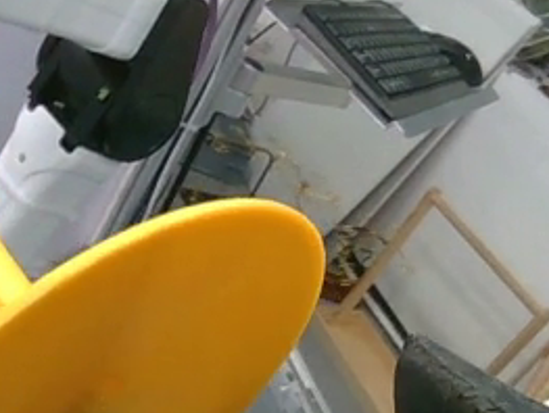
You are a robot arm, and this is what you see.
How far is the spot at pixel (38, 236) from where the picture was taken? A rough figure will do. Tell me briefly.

That's 57cm.

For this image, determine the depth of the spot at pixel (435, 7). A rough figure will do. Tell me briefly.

Roughly 306cm from the viewpoint.

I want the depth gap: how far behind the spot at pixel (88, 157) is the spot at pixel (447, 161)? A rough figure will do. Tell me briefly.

My estimate is 235cm.

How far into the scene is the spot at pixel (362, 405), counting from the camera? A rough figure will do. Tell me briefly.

It's about 246cm away.

